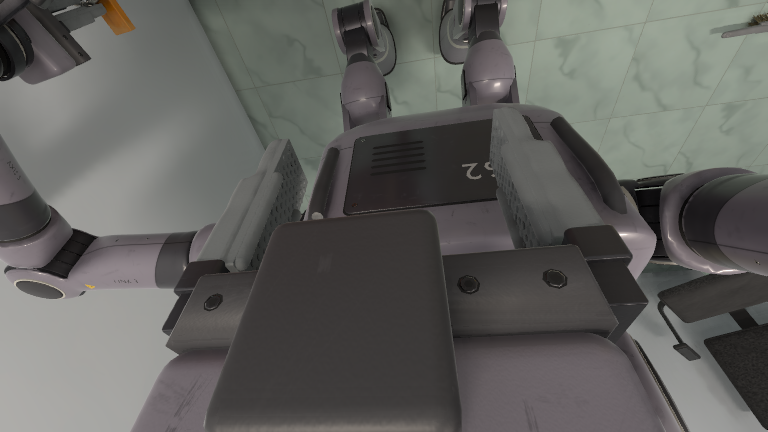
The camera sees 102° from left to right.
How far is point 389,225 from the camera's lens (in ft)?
0.179

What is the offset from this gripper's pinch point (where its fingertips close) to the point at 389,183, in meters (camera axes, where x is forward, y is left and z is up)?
(0.187, -0.002, 0.002)

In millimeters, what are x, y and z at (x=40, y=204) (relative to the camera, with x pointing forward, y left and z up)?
(373, 408, 14)

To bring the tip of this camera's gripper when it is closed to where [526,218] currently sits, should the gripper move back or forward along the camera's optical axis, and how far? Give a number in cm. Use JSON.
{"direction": "back", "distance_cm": 4.8}

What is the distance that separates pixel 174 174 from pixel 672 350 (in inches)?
107.06

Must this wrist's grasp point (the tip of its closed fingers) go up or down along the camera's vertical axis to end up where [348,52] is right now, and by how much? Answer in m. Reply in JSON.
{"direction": "up", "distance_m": 0.374}

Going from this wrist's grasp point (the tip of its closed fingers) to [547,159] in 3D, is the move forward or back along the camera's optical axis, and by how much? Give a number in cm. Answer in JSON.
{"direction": "back", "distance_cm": 4.7}

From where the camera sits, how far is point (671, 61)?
4.082ft

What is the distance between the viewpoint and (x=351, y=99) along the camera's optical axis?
74.6 cm

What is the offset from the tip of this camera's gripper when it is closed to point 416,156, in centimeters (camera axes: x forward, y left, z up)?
(21.4, -3.5, 3.7)

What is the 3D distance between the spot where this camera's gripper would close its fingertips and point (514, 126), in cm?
5.7

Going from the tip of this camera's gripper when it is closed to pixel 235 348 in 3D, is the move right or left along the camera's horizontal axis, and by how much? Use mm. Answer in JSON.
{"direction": "left", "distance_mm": 24}

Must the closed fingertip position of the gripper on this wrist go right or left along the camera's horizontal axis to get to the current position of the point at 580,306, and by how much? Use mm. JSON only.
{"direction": "right", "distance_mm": 35}

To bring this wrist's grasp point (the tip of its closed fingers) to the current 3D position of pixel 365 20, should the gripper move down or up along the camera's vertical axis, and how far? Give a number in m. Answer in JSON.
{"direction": "up", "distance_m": 0.446}

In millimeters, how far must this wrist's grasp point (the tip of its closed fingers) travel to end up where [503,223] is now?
166

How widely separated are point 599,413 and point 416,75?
1.405 metres

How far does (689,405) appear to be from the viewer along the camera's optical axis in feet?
5.538

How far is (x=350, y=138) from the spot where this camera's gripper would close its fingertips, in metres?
0.290

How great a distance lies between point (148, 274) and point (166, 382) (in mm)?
434

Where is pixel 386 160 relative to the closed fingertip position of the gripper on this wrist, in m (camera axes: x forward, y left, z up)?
(0.218, 0.001, 0.033)
